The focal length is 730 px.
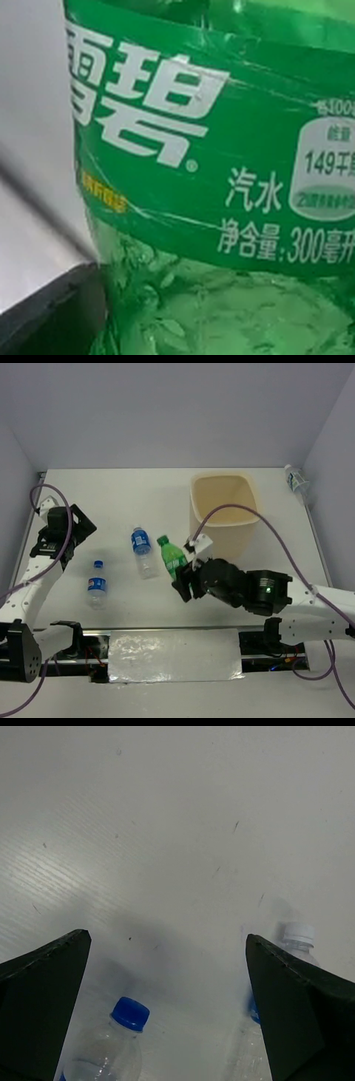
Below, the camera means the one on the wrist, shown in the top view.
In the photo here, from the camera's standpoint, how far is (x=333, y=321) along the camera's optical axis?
115 millimetres

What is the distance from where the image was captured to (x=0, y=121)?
428mm

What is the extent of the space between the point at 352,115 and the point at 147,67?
2.9 cm

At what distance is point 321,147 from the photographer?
0.10 metres

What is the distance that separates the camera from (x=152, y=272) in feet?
0.38

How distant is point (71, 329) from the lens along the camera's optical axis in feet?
0.42

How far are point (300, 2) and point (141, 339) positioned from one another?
0.06 meters

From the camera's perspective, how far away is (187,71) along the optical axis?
0.322 ft

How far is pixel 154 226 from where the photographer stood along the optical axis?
4.26 inches

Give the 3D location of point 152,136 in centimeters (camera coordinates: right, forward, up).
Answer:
(-0.3, 10.3, 0.6)

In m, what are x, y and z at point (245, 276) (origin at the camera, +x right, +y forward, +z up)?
(0.010, 0.110, -0.015)

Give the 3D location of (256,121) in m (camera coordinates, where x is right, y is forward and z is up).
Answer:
(0.011, 0.099, 0.008)

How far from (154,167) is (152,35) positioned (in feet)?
0.06

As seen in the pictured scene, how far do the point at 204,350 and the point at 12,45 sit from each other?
349 mm

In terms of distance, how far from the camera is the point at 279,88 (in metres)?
0.10

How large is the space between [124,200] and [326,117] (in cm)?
3.2

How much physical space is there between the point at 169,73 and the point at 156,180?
1.6 centimetres

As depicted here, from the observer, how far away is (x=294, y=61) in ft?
0.32
